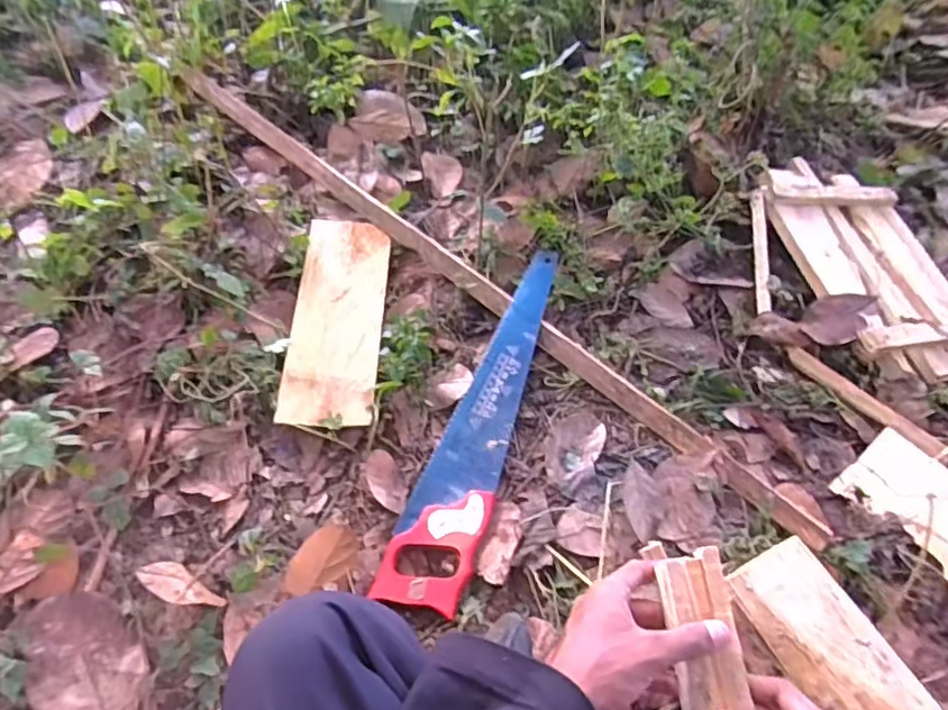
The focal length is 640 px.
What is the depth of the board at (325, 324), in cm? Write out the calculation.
Endpoints: (344, 221), (322, 427)
Physical size ≈ 26.2 cm
Size in the image = √((344 - 322)² + (427 - 221)²) = 207 px
Depth = focal length × physical size / size in the image = 640 × 26.2 / 207 = 81.0 cm
